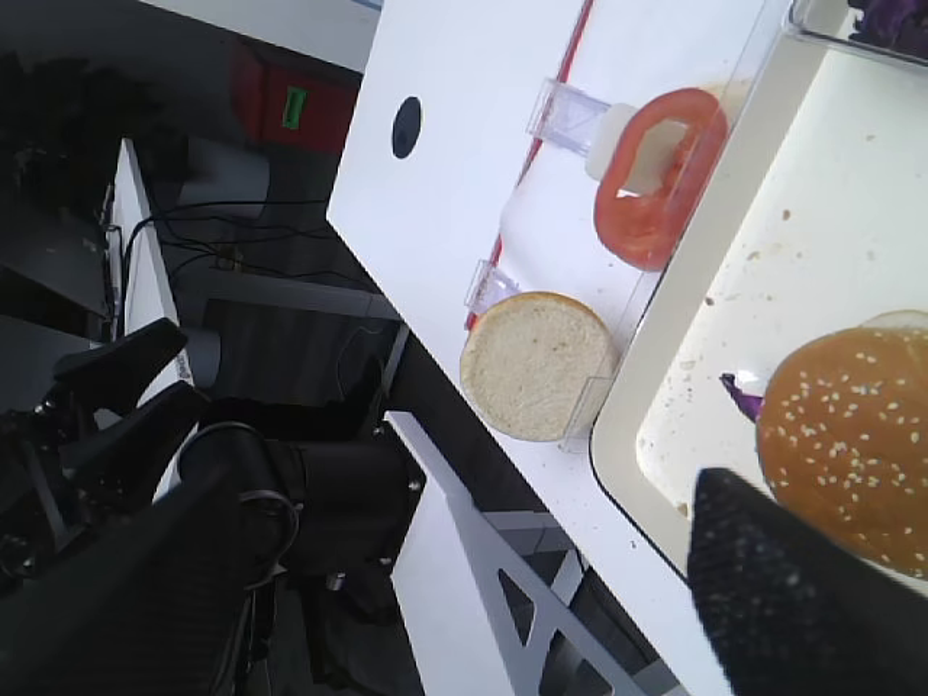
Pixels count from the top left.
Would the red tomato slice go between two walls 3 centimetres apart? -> no
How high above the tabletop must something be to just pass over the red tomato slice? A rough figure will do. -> about 5 centimetres
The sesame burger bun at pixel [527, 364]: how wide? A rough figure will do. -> about 7 centimetres
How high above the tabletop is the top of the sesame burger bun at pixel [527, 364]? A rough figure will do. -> about 8 centimetres
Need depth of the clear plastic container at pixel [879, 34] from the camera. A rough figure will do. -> about 27 centimetres
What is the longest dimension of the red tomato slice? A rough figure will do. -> about 8 centimetres
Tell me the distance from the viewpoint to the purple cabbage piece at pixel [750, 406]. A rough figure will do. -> about 29 centimetres
